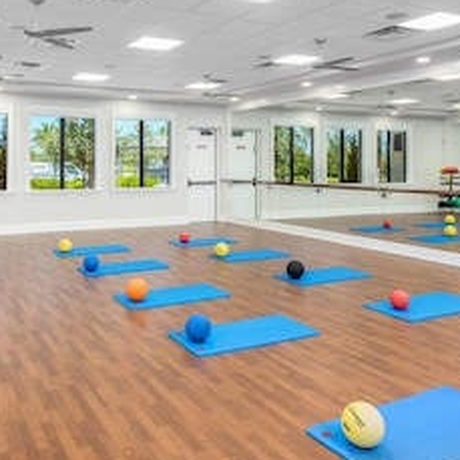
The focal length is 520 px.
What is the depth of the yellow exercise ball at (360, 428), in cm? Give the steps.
Opposite edges: (361, 400), (361, 449)
True span: about 23.1 cm
Apparent span = 449 - 400 = 49 px
Depth = focal length * true span / apparent span = 520 * 23.1 / 49 = 245.1 cm
